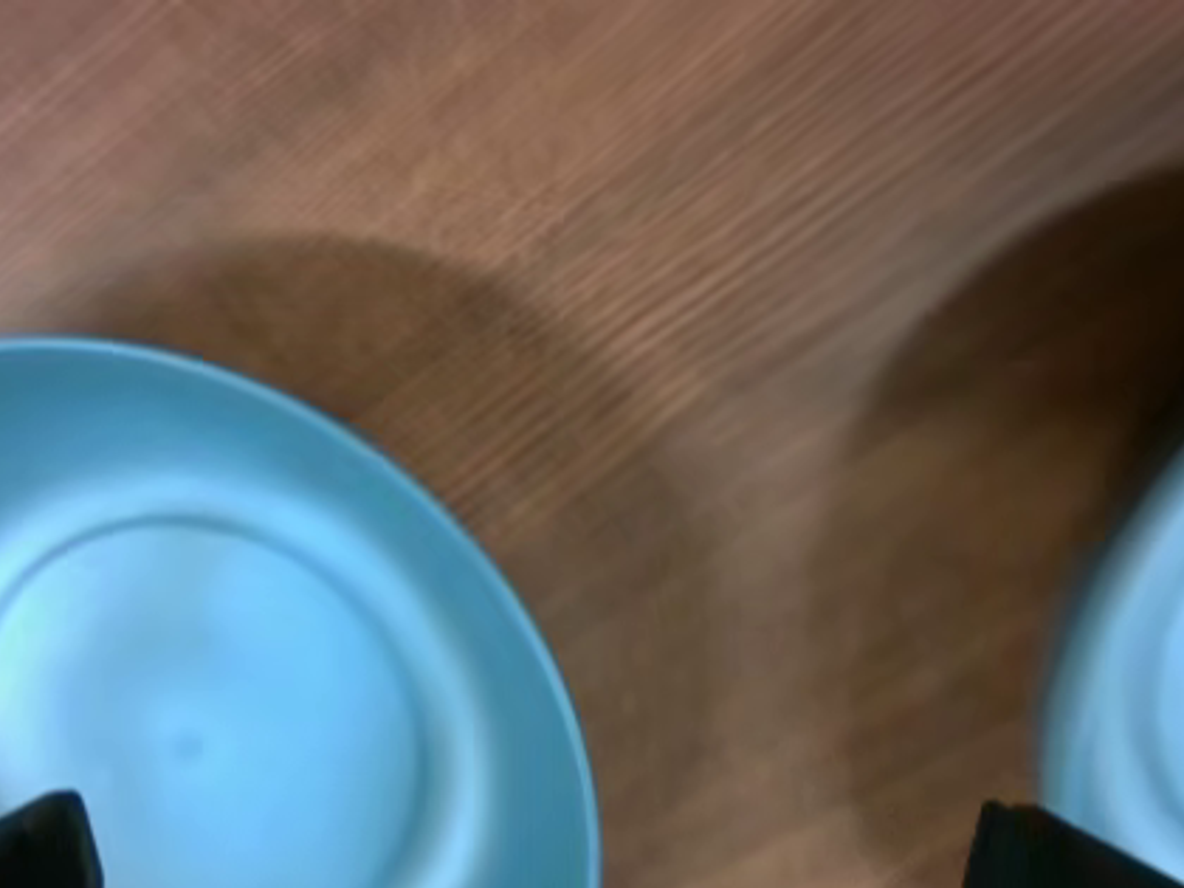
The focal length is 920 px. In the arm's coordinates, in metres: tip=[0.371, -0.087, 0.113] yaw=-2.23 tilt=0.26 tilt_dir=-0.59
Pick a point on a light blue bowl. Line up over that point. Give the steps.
Light blue bowl: at (52, 568)
Where the gripper would land: (567, 562)
Gap right in the picture ≈ -0.126 m
Gap up in the picture ≈ -0.003 m
Picture right, in the arm's axes = (cos(yaw), sin(yaw)) = (cos(-2.23), sin(-2.23)) = (-0.612, -0.790)
Picture up, in the arm's axes = (-sin(yaw), cos(yaw)) = (0.790, -0.612)
Move = gap right * picture right + gap up * picture up = -0.126 * (-0.612, -0.790) + (-0.003) * (0.790, -0.612) = (0.075, 0.101) m
New position = tip + move = (0.371, -0.087) + (0.075, 0.101) = (0.446, 0.014) m
Distance to move = sqrt(0.075^2 + 0.101^2) = 0.126 m
Lined up before moving (within 0.02 m)? 0.126 >= 0.02, so no
